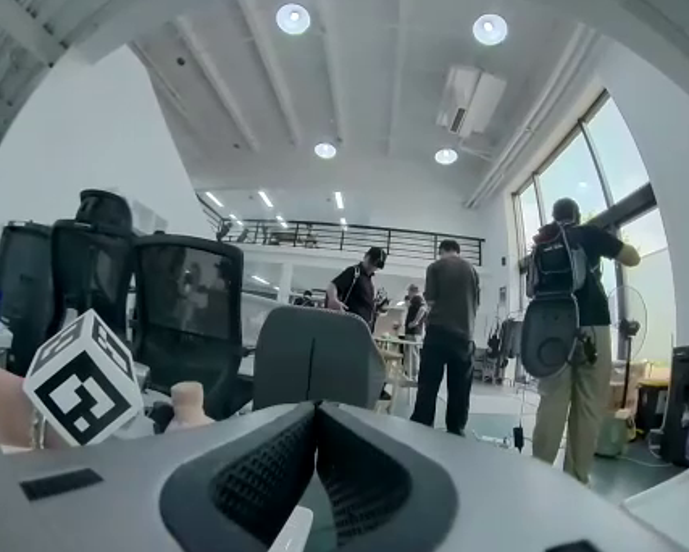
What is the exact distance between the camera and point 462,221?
646.3 centimetres

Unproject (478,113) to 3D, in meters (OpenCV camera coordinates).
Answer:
(2.758, -3.244, 4.118)

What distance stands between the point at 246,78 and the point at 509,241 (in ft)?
23.399

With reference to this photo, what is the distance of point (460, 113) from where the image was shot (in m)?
3.825

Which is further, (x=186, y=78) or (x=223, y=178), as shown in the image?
(x=223, y=178)

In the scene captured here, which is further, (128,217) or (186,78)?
(186,78)

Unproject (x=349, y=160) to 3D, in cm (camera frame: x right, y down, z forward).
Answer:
(17.6, -325.8, 650.9)

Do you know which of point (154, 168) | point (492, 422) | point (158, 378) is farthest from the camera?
point (154, 168)

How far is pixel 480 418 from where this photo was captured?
232.1cm

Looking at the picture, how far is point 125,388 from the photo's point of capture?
0.419ft

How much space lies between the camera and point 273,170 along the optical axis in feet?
21.256

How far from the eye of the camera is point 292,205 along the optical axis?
6.922 meters

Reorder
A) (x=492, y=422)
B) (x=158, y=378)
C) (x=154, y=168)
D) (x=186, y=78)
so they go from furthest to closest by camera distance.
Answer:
(x=186, y=78) → (x=154, y=168) → (x=492, y=422) → (x=158, y=378)

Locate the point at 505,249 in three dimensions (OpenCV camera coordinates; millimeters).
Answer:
(3825, -628, 5265)

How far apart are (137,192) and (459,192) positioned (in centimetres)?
732.0

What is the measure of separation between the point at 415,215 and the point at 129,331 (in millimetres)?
6676

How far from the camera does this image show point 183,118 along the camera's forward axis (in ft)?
17.225

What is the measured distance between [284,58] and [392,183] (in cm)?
409.9

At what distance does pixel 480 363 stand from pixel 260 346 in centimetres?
616.4

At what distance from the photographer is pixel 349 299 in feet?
7.068

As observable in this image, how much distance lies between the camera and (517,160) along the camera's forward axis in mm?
4627

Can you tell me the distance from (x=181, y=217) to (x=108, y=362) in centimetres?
416.9
